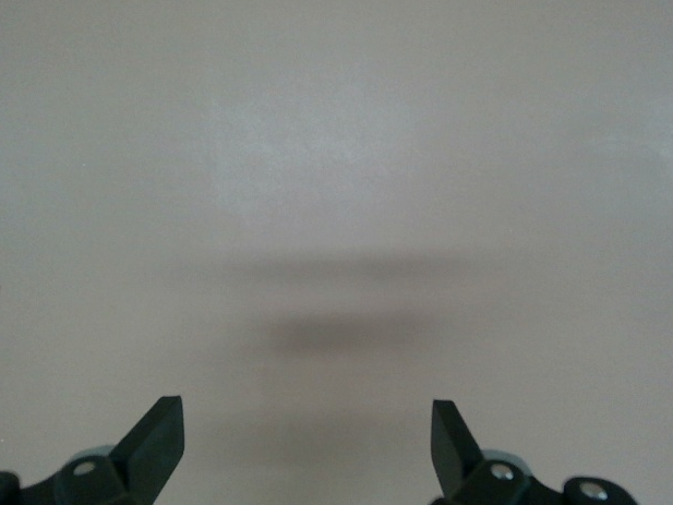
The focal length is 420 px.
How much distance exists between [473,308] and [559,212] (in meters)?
0.160

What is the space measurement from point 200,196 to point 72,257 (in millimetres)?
173

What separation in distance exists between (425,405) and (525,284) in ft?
0.665

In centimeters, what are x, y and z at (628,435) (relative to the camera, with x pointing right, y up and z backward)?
(39.8, -25.0, -56.6)

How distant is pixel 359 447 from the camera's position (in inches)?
21.85

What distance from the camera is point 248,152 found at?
1.646ft

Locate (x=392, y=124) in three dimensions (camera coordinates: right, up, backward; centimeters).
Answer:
(6.6, 15.2, -50.4)

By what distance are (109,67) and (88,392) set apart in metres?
0.397

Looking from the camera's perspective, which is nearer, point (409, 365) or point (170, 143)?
point (170, 143)

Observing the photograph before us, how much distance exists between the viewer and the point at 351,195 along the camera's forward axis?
1.683ft

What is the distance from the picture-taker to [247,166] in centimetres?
50.4

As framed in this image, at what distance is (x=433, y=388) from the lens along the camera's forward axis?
1.800ft

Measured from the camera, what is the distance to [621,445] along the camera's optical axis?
1.860 feet

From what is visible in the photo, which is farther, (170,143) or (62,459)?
(62,459)

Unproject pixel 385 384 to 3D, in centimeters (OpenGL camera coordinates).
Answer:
(6.4, -17.1, -54.5)

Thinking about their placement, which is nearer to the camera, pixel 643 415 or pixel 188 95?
pixel 188 95

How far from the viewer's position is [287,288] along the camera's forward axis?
524 mm

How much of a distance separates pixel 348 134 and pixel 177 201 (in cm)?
22.0

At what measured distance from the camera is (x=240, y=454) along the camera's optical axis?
21.63 inches

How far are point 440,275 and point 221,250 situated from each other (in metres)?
0.272

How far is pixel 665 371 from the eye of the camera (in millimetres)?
556
